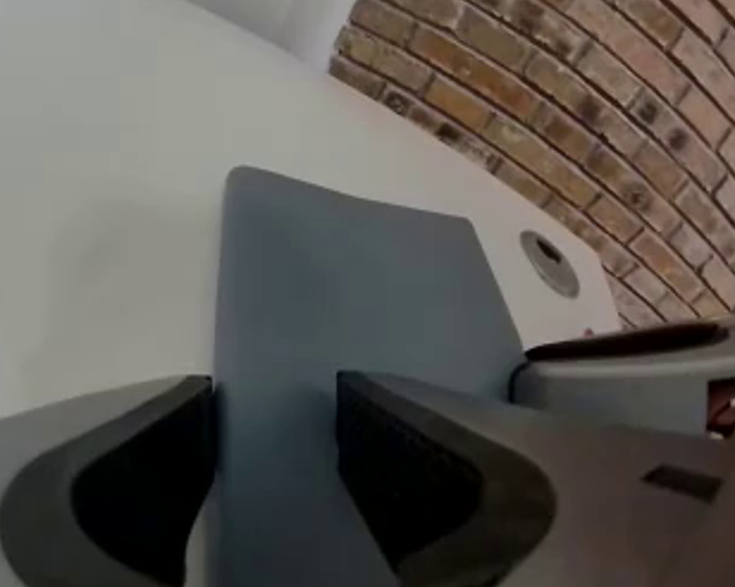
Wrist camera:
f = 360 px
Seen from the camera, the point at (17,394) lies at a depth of 0.08 m.
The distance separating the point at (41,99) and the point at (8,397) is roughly 0.16 m.
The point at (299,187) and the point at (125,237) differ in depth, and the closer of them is the point at (125,237).
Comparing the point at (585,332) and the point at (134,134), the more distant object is the point at (585,332).
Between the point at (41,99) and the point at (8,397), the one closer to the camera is the point at (8,397).
